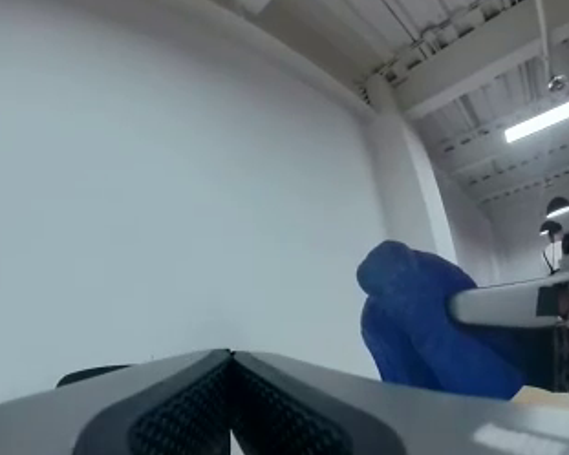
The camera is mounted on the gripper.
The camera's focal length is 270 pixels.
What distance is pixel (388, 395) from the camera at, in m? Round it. It's about 0.08 m away.
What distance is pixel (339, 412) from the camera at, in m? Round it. It's about 0.07 m away.
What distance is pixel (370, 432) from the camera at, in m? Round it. It's about 0.06 m away.
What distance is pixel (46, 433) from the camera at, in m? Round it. It's about 0.04 m away.
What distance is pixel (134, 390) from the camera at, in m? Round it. It's about 0.07 m away.
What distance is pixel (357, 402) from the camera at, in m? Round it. It's about 0.07 m away.
